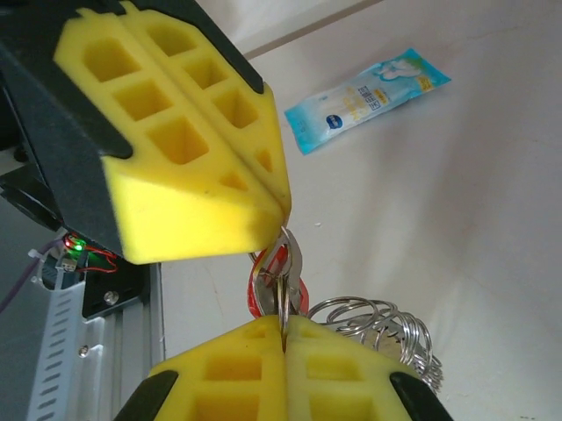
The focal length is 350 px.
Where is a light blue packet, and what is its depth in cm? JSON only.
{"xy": [391, 82], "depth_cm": 38.8}
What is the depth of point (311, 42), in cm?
53.3
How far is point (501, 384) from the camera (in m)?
0.211
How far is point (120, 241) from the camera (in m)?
0.079
